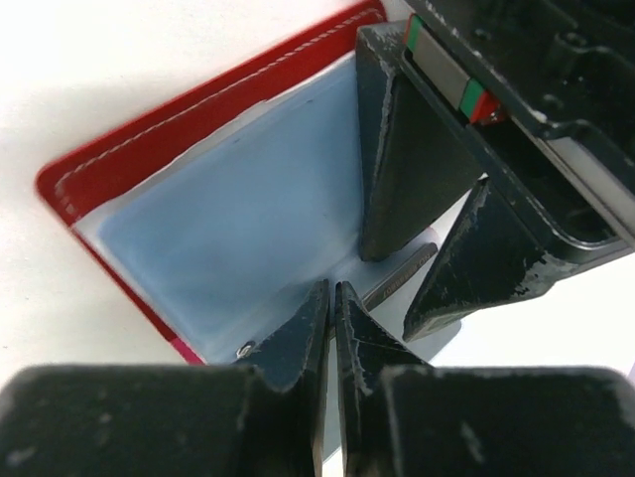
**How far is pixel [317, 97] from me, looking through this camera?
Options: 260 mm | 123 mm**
123 mm

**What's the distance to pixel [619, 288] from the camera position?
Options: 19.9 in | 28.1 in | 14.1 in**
14.1 in

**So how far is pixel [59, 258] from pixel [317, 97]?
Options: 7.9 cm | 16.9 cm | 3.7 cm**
7.9 cm

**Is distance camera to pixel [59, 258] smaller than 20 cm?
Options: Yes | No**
Yes

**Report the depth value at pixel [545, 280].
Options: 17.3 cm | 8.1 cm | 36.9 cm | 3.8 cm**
8.1 cm

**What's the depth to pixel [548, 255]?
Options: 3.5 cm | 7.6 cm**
7.6 cm

